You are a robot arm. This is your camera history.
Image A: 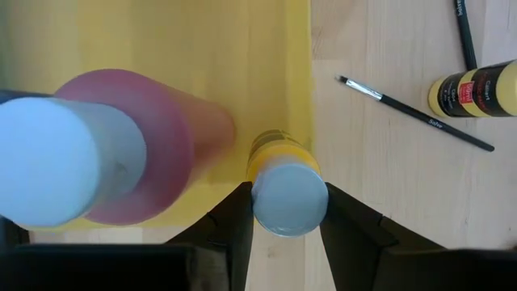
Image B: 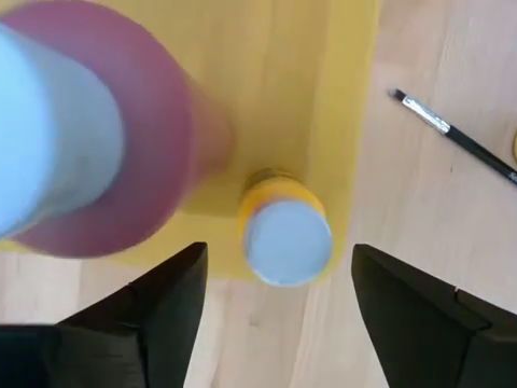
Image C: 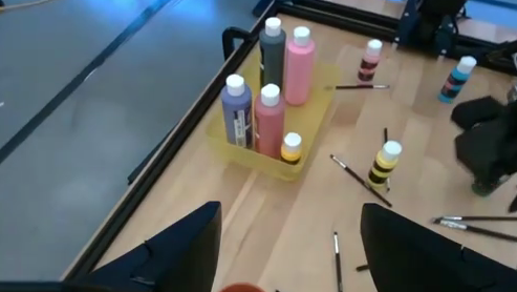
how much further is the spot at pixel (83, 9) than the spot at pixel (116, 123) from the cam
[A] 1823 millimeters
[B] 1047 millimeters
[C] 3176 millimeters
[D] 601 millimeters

D

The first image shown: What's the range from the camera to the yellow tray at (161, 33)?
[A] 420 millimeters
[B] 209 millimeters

B

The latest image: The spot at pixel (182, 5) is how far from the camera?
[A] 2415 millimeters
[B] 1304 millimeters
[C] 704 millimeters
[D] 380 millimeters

A

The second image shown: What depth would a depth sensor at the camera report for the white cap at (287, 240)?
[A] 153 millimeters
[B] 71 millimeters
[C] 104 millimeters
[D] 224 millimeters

C

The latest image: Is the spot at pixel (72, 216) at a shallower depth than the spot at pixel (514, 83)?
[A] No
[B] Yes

A

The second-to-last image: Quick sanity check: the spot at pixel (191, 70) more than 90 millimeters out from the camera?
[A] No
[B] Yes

B

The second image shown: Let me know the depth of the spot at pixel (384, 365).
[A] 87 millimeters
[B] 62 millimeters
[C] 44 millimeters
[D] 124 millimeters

A

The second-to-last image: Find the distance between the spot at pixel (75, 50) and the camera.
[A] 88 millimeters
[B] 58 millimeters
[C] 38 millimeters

B

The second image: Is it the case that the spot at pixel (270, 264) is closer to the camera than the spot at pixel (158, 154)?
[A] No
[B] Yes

A

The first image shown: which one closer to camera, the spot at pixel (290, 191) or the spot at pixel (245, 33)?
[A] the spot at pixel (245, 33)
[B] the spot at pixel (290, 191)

B

